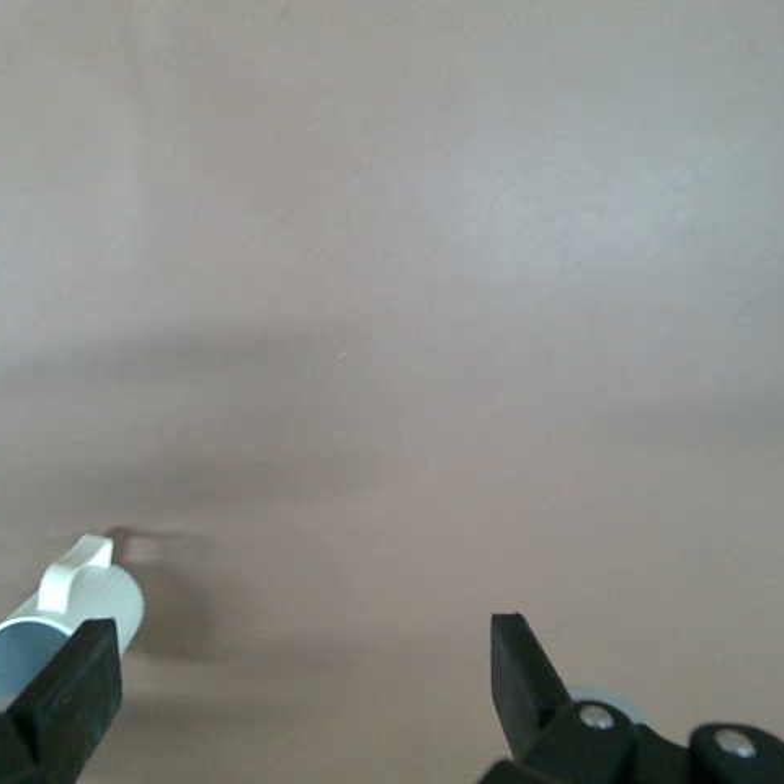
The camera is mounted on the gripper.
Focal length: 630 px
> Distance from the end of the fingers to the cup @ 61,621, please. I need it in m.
0.305 m
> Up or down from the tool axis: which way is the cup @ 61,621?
down
